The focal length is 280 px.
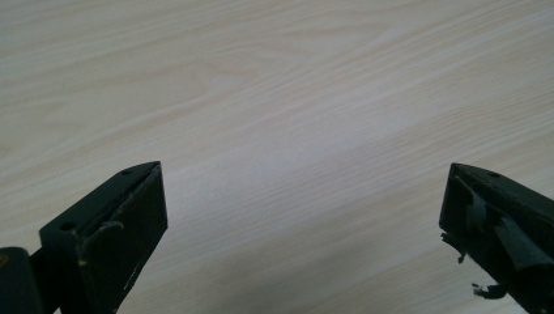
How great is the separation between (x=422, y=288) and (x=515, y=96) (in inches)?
5.06

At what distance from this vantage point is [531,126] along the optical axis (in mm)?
156

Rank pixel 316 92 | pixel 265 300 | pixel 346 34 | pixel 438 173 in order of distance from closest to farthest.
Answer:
pixel 265 300 → pixel 438 173 → pixel 316 92 → pixel 346 34

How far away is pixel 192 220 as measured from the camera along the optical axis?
141 mm

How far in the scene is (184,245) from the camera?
0.446 feet

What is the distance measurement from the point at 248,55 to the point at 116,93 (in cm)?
9.0

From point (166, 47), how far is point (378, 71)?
0.146 metres

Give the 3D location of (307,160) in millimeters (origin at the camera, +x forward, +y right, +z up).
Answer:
(153, 16, -2)

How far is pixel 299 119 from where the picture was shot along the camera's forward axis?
0.166 m

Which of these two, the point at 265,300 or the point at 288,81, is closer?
the point at 265,300

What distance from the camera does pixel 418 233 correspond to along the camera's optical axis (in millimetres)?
133

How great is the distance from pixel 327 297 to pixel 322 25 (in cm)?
17.5

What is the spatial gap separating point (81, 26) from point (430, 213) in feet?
0.884

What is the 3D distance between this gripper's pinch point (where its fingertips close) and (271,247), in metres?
0.042

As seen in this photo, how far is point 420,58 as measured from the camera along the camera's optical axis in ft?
0.602

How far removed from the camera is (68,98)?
0.601 ft

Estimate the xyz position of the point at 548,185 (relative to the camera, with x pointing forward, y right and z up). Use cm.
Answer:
(14.0, 13.5, -1.4)

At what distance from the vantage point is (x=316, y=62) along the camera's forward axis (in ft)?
0.611

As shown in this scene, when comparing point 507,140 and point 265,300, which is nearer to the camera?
point 265,300

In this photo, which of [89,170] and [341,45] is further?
[341,45]

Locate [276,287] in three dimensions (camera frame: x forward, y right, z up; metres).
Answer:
(0.125, 0.000, -0.058)

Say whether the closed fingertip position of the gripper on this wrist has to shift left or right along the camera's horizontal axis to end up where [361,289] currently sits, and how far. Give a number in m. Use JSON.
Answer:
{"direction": "right", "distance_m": 0.027}

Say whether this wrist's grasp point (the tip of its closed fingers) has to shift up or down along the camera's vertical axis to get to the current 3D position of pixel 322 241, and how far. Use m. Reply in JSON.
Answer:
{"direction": "down", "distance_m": 0.032}

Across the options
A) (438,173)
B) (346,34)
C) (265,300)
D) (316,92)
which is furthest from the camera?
(346,34)

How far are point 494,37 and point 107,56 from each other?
266mm

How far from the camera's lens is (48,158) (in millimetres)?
163

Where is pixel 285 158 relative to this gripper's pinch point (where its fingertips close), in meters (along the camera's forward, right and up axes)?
(0.041, -0.005, 0.007)
